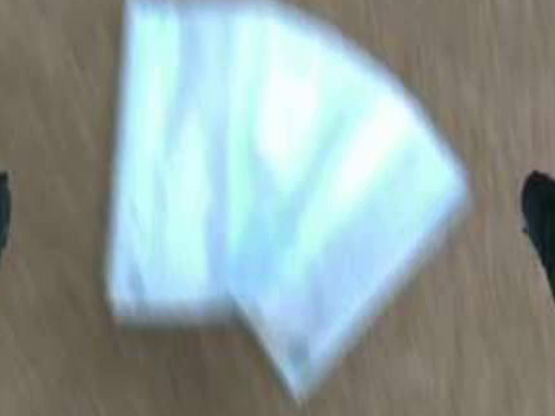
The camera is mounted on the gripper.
Find the distance between point (542, 237) and the camera. [mm]

124 millimetres

What's the range from the camera to point (229, 265)? [mm]

243 millimetres

Need depth of point (108, 96) from the camera. [mm]

250 millimetres

How far apart, point to point, are point (452, 151) and point (229, 265)? [mm]

95 millimetres

I need the actual distance from point (108, 96) to point (360, 403), not the on-screen one. [mm]

135 millimetres

Distance between point (542, 237) and point (512, 349) please
[mm]

140 millimetres

Point (512, 349) — depth? [mm]

254 millimetres

